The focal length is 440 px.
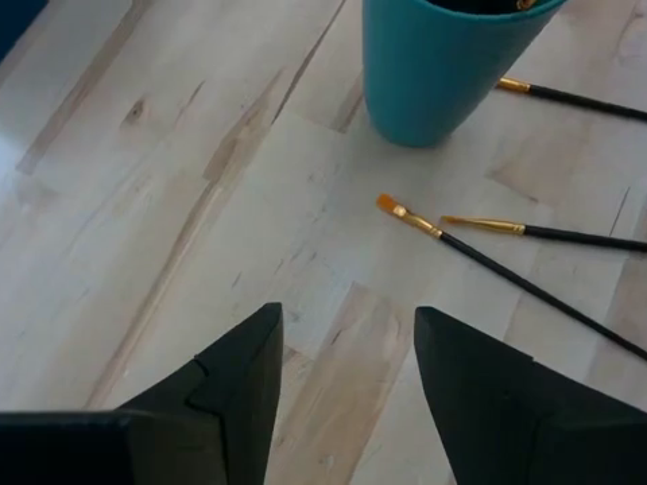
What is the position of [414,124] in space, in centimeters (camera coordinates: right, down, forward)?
(4.8, -6.3, 23.4)

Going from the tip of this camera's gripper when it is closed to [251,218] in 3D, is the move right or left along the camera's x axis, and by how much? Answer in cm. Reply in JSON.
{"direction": "left", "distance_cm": 4.9}

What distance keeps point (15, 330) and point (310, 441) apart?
0.176 m

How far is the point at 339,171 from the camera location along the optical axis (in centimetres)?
26.5

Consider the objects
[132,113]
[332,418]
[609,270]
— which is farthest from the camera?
[132,113]

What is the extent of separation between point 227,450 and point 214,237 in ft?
0.660

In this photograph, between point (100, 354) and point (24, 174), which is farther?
point (24, 174)

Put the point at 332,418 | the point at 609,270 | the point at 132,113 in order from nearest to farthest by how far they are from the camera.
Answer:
the point at 332,418 < the point at 609,270 < the point at 132,113

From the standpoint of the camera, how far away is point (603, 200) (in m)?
0.261

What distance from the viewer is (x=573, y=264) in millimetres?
250

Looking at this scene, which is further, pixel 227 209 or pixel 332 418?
pixel 227 209

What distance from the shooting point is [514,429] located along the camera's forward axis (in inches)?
2.54

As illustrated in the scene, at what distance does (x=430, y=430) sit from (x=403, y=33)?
190 mm

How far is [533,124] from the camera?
0.274 metres

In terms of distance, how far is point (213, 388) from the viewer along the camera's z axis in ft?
0.211

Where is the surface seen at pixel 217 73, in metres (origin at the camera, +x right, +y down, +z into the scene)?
(-0.069, -0.110, 0.282)

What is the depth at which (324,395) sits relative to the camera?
23.1 cm

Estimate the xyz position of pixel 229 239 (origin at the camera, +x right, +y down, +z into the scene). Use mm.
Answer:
(-55, -2, 253)

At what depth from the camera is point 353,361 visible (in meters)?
0.236

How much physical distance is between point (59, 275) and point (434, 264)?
0.709ft

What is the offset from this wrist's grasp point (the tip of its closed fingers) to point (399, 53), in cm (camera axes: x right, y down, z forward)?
(2.5, -9.9, 7.4)

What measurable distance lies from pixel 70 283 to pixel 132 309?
1.60 inches

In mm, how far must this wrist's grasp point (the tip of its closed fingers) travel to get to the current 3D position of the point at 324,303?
135

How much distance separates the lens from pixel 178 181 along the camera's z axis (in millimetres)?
263

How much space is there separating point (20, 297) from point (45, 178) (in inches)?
2.90

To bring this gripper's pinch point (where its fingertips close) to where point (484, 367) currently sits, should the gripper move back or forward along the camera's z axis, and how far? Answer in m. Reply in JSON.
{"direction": "back", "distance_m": 0.037}

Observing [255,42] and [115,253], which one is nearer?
[115,253]
